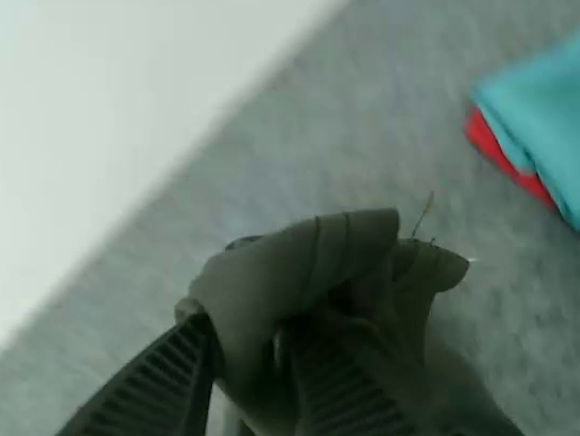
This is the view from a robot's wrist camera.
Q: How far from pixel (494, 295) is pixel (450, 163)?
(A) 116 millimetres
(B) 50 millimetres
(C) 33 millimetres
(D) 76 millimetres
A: A
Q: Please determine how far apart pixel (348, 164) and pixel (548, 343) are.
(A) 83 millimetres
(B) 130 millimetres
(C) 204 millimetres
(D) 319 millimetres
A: C
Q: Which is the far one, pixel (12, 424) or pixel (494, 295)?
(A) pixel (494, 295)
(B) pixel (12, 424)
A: B
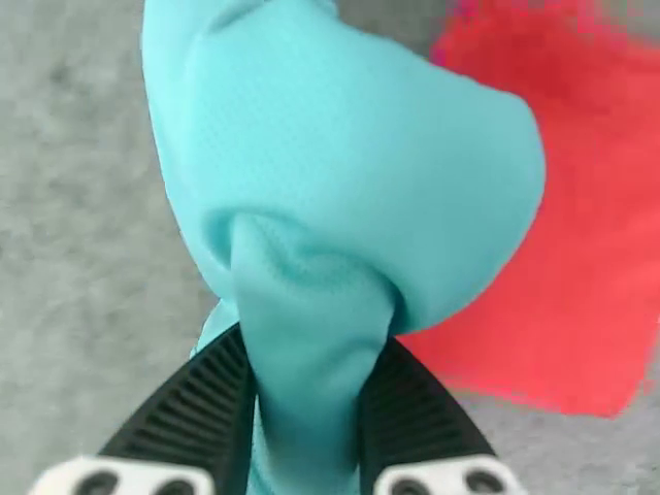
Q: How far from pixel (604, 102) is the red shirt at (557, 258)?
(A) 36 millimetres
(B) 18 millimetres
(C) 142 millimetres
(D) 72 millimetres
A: D
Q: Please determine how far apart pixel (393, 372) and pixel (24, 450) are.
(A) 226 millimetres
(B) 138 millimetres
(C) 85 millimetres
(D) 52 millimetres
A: A
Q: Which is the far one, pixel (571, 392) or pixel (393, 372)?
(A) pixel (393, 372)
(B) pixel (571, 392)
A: B
